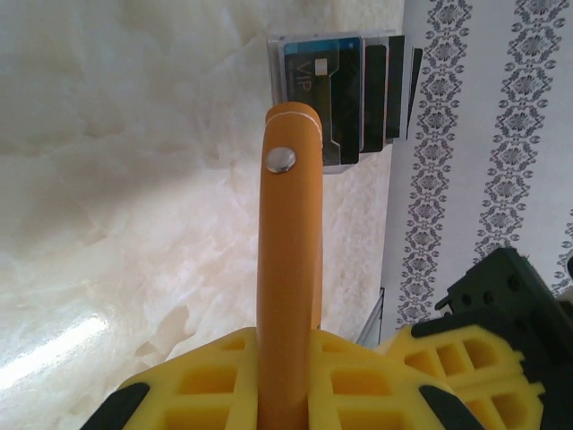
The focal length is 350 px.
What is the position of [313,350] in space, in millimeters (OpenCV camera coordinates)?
(7, 29, 76)

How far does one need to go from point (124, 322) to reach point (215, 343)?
0.112 metres

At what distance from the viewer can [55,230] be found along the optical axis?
0.136 meters

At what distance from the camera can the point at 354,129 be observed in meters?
0.274

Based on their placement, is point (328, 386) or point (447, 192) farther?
point (447, 192)

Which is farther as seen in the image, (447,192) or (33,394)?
(447,192)

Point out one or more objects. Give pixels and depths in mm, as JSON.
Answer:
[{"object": "patterned wall", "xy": [474, 134], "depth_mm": 638}]

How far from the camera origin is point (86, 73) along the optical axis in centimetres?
13.8

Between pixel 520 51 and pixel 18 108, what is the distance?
70.8 cm

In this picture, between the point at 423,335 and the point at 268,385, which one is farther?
the point at 423,335

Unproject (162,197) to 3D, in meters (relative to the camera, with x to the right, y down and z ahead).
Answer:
(-0.061, -0.011, 0.182)

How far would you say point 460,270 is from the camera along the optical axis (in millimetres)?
715

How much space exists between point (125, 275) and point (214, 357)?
4.45 inches

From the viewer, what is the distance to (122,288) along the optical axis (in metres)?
0.168

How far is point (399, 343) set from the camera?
133 millimetres

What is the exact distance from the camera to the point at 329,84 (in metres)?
0.259

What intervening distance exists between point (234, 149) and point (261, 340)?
0.178 m

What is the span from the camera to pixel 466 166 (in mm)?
658
